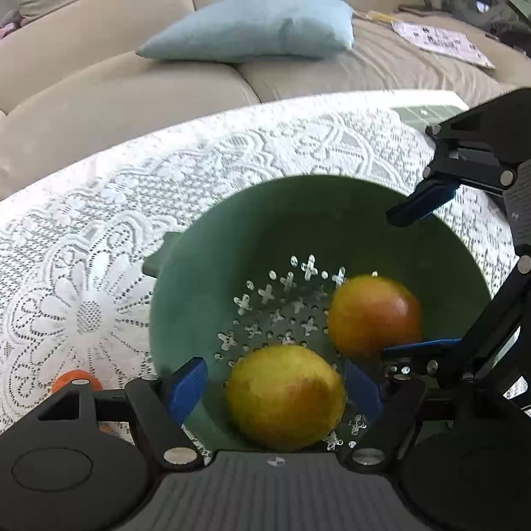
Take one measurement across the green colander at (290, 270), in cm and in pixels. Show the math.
Actual span ~ 13.7 cm
Edges: (247, 189), (339, 359)
Apparent span = sqrt((339 - 247)**2 + (359 - 189)**2) = 193 px
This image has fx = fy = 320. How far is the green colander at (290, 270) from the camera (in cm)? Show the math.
Distance from the camera = focal length * actual span / apparent span = 320 * 13.7 / 193 = 22.7 cm
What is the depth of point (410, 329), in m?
0.183
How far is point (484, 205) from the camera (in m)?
0.313
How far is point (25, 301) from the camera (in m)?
0.265
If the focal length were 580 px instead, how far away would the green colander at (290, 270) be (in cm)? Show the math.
Distance from the camera = focal length * actual span / apparent span = 580 * 13.7 / 193 = 41.2 cm
